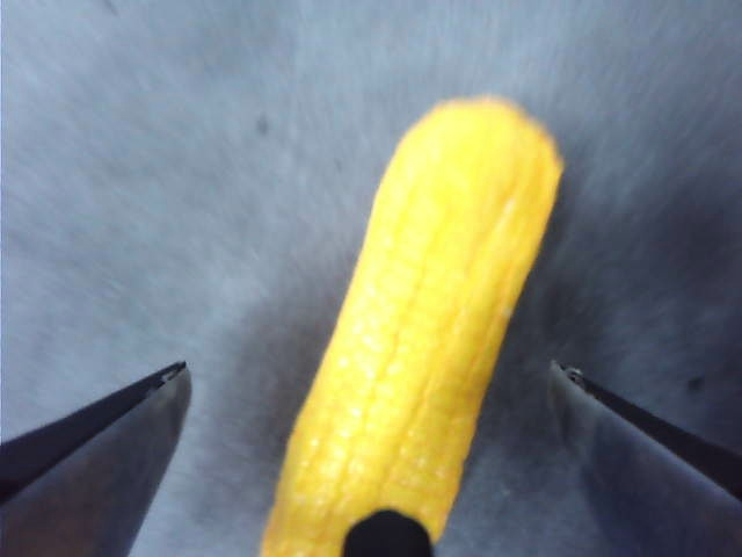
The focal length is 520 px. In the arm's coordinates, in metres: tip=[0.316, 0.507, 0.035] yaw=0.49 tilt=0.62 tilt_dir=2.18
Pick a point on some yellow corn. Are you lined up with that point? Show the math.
Yellow corn: at (383, 435)
Where the gripper would land if it went straight down: (379, 377)
Gap right in the image ~ 0.002 m
Gap up in the image ~ -0.013 m
Image right, in the arm's axes = (cos(yaw), sin(yaw)) = (cos(0.49), sin(0.49)) = (0.882, 0.471)
Image up, in the arm's axes = (-sin(yaw), cos(yaw)) = (-0.471, 0.882)
Move = gap right * image right + gap up * image up = 0.002 * (0.882, 0.471) + (-0.013) * (-0.471, 0.882) = (0.008, -0.011) m
New position = tip + move = (0.316, 0.507) + (0.008, -0.011) = (0.324, 0.496) m
Distance to move = sqrt(0.008**2 + (-0.011)**2) = 0.014 m
Lined up (within 0.02 m)? 0.014 < 0.02, so yes
